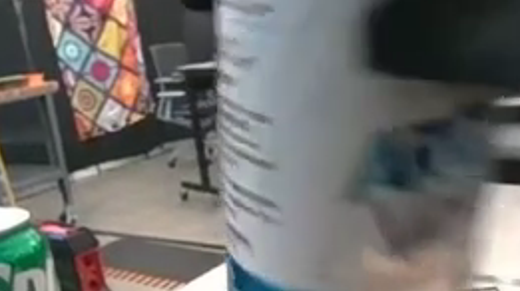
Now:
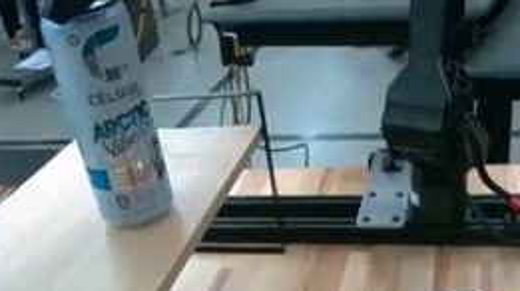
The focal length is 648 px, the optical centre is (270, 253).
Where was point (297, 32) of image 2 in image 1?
[501, 170]
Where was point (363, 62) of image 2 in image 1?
out of view
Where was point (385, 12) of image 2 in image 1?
out of view
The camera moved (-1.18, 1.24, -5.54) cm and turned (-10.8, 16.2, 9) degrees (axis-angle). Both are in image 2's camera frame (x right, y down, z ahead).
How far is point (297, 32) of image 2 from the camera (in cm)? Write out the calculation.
Match in image 1: (501, 170)
Lens distortion: small
Corrected for the turn = (501, 170) rotated by (10.8, -16.2, -9) degrees = (290, 28)
Shift in x = 290 - 297 = -7 px, too small to triangulate
Depth by eye ≈ 102.3 cm
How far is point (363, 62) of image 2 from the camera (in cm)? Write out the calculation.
Match in image 1: out of view, so can't triangulate
Depth by eye ≈ 375.0 cm
